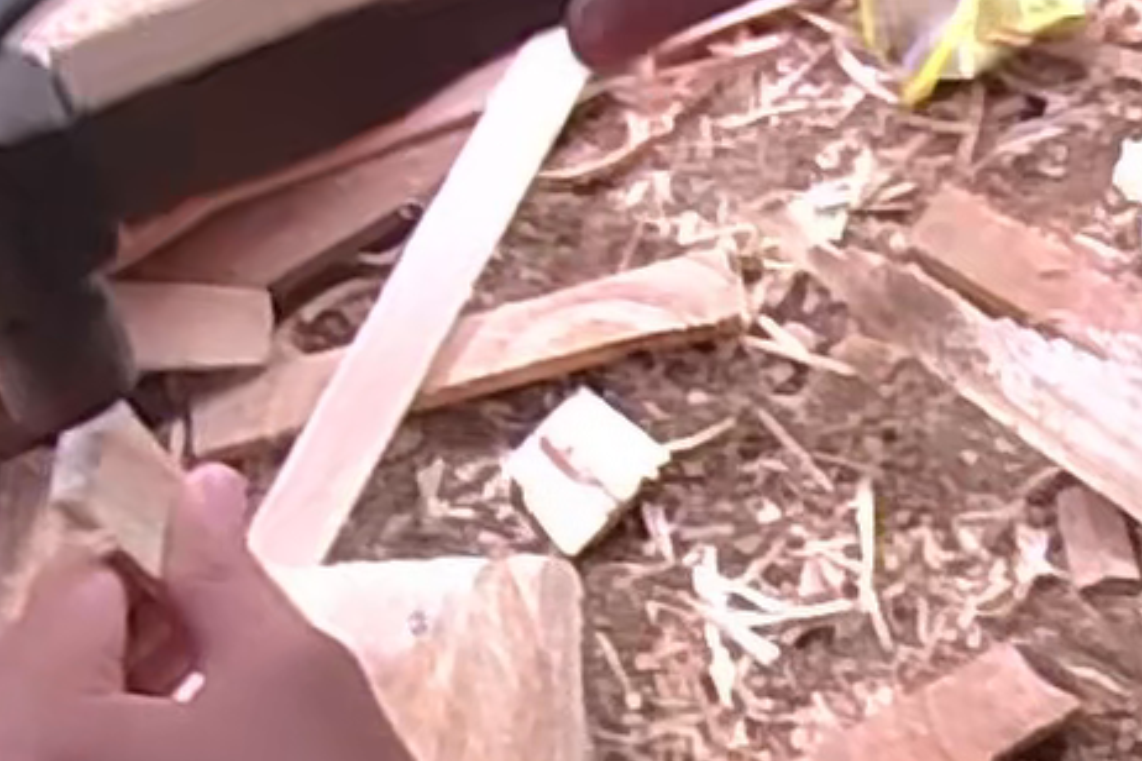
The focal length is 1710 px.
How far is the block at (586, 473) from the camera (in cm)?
60.9
